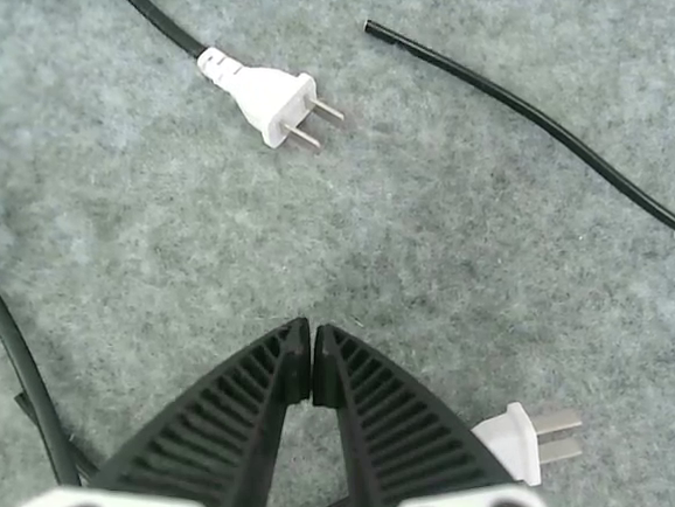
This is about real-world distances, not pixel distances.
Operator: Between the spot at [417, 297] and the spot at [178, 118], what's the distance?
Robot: About 3.8 in
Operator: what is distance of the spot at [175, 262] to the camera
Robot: About 6.5 in
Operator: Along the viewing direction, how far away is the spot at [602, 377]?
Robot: About 6.7 in
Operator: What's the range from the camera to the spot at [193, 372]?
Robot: About 6.3 in
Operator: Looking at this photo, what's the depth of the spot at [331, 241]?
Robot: About 6.7 in
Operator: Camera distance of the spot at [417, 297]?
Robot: About 6.7 in
